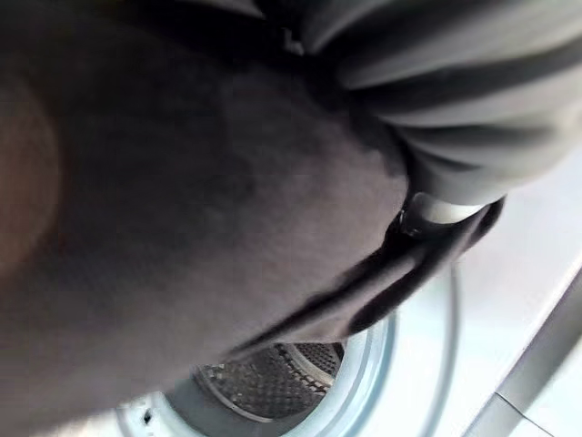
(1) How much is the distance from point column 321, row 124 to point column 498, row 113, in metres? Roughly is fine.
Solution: about 0.04 metres
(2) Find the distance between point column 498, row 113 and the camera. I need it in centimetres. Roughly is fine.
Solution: about 6 centimetres
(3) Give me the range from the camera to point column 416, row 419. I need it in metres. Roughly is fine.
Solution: about 0.21 metres
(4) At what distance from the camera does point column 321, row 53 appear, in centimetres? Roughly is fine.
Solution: about 6 centimetres
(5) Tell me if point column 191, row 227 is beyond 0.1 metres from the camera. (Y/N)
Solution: N
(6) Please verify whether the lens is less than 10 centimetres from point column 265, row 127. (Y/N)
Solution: Y
